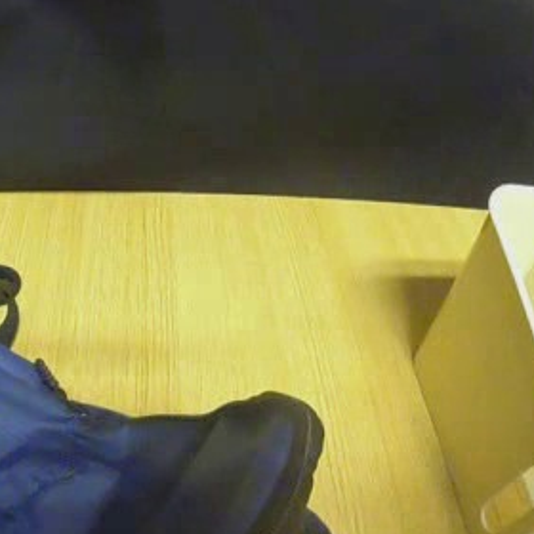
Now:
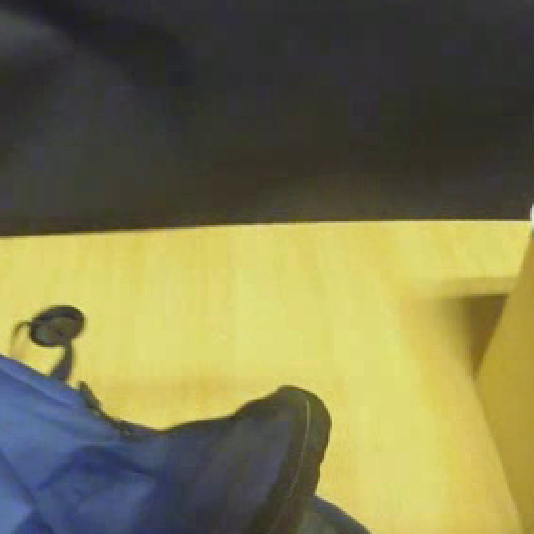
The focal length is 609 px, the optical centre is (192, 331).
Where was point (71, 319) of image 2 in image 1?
[6, 279]
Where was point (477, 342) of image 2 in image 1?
[417, 324]
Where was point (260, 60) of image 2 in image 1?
[228, 28]
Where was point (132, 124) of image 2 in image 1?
[87, 84]
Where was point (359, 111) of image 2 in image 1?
[319, 88]
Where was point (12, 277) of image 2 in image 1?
out of view
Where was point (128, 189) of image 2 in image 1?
[73, 151]
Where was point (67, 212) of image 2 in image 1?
[7, 171]
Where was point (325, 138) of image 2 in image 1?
[280, 112]
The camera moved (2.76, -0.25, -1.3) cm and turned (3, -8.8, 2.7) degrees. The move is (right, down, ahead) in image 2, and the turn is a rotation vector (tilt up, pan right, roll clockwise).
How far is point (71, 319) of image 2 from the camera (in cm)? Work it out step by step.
In image 1: (6, 279)
Lens distortion: too large to triangulate
Depth by eye ≈ 57.3 cm
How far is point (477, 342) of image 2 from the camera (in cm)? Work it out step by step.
In image 1: (417, 324)
Lens distortion: too large to triangulate
Depth by eye ≈ 52.1 cm
